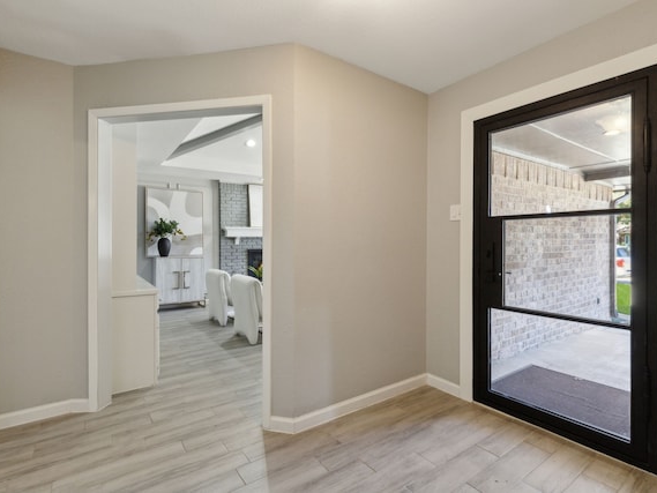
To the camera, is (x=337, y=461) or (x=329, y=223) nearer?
(x=337, y=461)

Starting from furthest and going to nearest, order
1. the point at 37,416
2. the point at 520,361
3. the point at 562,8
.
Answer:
the point at 520,361 > the point at 37,416 > the point at 562,8

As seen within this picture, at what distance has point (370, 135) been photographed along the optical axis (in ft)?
8.15

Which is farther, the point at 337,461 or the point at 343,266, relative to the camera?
the point at 343,266

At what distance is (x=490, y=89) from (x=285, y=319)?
7.00 ft

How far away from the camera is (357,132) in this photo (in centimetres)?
241

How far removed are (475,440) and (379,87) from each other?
96.3 inches

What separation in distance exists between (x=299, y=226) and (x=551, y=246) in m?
1.64

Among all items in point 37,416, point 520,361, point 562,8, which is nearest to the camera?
point 562,8

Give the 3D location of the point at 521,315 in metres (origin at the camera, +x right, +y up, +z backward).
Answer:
(1.38, -0.50, -2.48)

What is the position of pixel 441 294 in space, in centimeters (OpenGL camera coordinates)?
(91, -39, -276)

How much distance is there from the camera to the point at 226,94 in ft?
7.12

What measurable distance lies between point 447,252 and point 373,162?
0.92 m

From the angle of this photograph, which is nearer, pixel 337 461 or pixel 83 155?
pixel 337 461

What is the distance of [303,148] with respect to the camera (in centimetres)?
213

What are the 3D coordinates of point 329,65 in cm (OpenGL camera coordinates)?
(1, 120, -226)

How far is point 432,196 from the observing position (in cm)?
282

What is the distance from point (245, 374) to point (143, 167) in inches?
171

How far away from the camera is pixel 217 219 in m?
6.66

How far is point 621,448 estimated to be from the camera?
1876 mm

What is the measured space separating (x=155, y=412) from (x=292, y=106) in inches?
89.4

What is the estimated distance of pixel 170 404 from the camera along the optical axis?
2478 mm

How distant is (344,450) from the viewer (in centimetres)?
195
